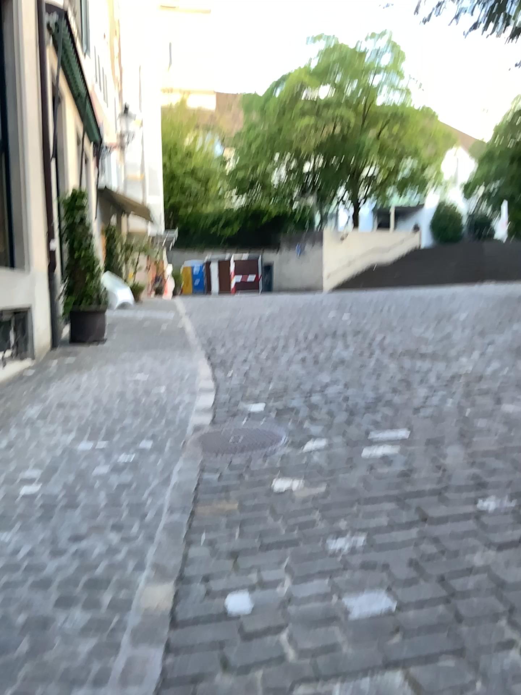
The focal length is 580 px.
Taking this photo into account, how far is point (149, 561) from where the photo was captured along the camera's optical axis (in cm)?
250

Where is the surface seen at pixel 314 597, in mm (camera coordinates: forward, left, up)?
(2201, -212, -983)

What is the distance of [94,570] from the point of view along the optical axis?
242 cm

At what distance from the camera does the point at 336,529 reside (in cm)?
276

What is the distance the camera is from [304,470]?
358cm

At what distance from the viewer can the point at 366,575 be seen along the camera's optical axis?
234 cm

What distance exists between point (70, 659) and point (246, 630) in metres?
0.59

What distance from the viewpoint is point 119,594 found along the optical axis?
224 cm

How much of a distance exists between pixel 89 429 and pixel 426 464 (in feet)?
8.05

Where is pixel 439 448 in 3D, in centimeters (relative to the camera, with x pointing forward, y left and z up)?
(382, -120, -72)

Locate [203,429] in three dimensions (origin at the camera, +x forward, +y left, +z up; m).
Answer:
(4.59, 0.44, -0.71)

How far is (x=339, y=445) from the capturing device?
4035 millimetres

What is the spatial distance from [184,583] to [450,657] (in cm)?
103

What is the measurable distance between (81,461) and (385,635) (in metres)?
2.34

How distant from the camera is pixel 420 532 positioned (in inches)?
106

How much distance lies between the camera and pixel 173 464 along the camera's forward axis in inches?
147

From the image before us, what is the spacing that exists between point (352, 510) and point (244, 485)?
70 centimetres
